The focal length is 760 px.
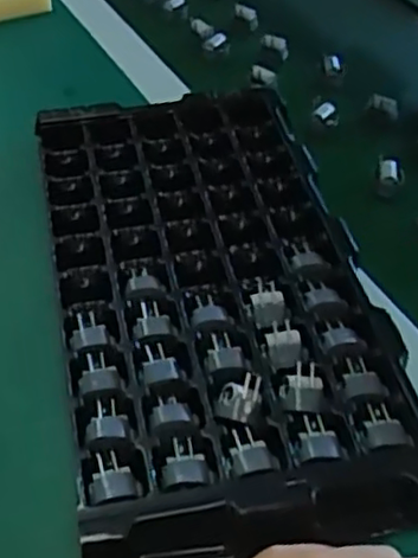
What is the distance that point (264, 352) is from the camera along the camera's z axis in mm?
464

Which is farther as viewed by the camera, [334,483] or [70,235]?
[70,235]

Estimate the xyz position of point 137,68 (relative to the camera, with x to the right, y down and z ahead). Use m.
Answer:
(-0.072, -0.215, 0.760)

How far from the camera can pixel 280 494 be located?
1.296 ft

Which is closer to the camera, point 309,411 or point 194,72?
point 309,411

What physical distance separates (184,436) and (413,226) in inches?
10.42

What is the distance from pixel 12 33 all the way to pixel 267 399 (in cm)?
51.0

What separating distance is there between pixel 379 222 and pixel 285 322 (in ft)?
0.518

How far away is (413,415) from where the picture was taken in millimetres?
437

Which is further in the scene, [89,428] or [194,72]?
[194,72]

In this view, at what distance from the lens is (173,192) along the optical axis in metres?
0.577

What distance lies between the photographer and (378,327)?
0.469 metres

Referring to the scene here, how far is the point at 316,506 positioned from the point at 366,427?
62mm

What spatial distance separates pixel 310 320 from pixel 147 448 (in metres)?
0.132

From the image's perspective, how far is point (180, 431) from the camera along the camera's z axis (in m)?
0.426

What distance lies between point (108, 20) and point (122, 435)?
0.525 m

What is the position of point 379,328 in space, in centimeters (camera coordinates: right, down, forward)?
(10.2, 3.0, 46.9)

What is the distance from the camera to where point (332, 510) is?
1.327ft

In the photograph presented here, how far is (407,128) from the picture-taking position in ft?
2.219

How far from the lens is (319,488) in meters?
0.396

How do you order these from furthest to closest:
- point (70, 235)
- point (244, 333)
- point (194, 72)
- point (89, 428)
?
point (194, 72)
point (70, 235)
point (244, 333)
point (89, 428)

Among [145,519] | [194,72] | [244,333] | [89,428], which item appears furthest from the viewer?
[194,72]

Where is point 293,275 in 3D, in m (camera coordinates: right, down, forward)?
(0.055, -0.003, 0.503)
